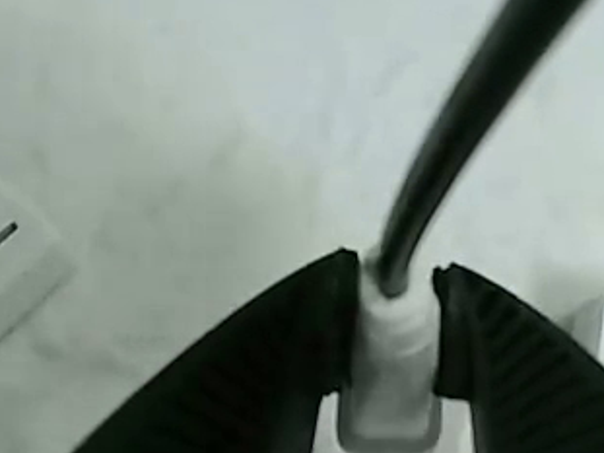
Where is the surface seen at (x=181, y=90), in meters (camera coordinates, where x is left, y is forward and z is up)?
(0.030, 0.228, 0.035)

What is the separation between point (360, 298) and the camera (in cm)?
12.5

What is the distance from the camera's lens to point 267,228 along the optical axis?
21.6 cm

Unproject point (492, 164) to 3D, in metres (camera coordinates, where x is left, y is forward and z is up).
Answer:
(-0.047, 0.212, 0.015)

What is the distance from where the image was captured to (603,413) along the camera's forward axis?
0.10 m

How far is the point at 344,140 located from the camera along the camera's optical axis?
219 mm

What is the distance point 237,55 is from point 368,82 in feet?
0.11

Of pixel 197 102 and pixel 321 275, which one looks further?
pixel 197 102

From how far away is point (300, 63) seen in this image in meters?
0.23

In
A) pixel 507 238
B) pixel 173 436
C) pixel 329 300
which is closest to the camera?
pixel 173 436

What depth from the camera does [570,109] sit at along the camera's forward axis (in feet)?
0.70

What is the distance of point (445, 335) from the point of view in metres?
0.12

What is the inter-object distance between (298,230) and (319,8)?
0.06 metres

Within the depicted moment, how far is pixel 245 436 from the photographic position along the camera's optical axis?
0.10m

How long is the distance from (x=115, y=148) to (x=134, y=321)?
0.04m

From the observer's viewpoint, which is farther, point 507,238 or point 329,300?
point 507,238

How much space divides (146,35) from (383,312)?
0.14 m

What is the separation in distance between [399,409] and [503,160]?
0.10m

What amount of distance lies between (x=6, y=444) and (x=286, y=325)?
117 millimetres

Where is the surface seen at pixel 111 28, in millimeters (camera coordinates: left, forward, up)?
(49, 234, 52)

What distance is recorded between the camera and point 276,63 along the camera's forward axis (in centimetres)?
22.6

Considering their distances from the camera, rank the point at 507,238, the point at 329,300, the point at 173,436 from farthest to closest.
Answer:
the point at 507,238 → the point at 329,300 → the point at 173,436

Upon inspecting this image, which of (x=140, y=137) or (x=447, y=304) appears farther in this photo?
(x=140, y=137)
